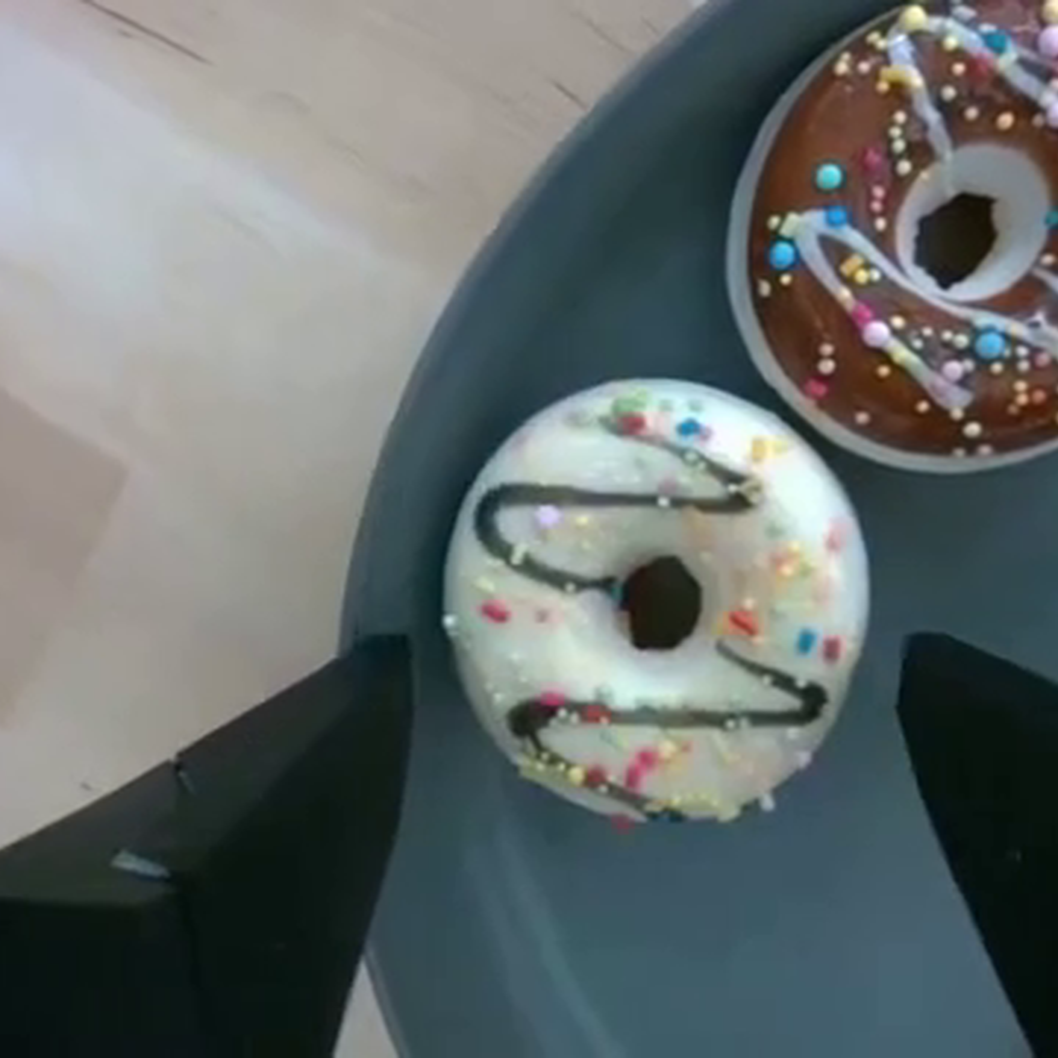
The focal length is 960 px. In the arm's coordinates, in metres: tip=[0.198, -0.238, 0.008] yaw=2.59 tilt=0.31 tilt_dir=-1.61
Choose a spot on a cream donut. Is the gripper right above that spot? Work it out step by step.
Cream donut: pixel (656, 601)
Spot straight below the gripper: (680, 686)
Offset right in the image: about -0.003 m
Offset up in the image: about 0.010 m
Image right, in the arm's axes = (cos(yaw), sin(yaw)) = (cos(2.59), sin(2.59)) = (-0.852, 0.524)
Image up, in the arm's axes = (-sin(yaw), cos(yaw)) = (-0.524, -0.852)
Move = offset right * image right + offset up * image up = -0.003 * (-0.852, 0.524) + 0.010 * (-0.524, -0.852) = (-0.003, -0.010) m
Goal = tip + move = (0.198, -0.238) + (-0.003, -0.010) = (0.195, -0.248) m
Length of the move = sqrt((-0.003)^2 + (-0.010)^2) = 0.010 m
Lined up (within 0.02 m)? 0.010 < 0.02, so yes
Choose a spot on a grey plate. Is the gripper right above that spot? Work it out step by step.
Grey plate: pixel (889, 883)
Spot straight below the gripper: (680, 686)
Offset right in the image: about 0.026 m
Offset up in the image: about -0.026 m
Image right, in the arm's axes = (cos(yaw), sin(yaw)) = (cos(2.59), sin(2.59)) = (-0.852, 0.524)
Image up, in the arm's axes = (-sin(yaw), cos(yaw)) = (-0.524, -0.852)
Move = offset right * image right + offset up * image up = 0.026 * (-0.852, 0.524) + (-0.026) * (-0.524, -0.852) = (-0.009, 0.036) m
Goal = tip + move = (0.198, -0.238) + (-0.009, 0.036) = (0.189, -0.202) m
Length of the move = sqrt((-0.009)^2 + 0.036^2) = 0.037 m
Lined up (within 0.02 m)? 0.037 >= 0.02, so no
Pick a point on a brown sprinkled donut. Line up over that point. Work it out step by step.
Brown sprinkled donut: pixel (983, 218)
Spot straight below the gripper: (680, 686)
Offset right in the image: about 0.032 m
Offset up in the image: about 0.051 m
Image right, in the arm's axes = (cos(yaw), sin(yaw)) = (cos(2.59), sin(2.59)) = (-0.852, 0.524)
Image up, in the arm's axes = (-sin(yaw), cos(yaw)) = (-0.524, -0.852)
Move = offset right * image right + offset up * image up = 0.032 * (-0.852, 0.524) + 0.051 * (-0.524, -0.852) = (-0.054, -0.027) m
Goal = tip + move = (0.198, -0.238) + (-0.054, -0.027) = (0.144, -0.265) m
Length of the move = sqrt((-0.054)^2 + (-0.027)^2) = 0.060 m
Lined up before moving (within 0.02 m)? 0.060 >= 0.02, so no
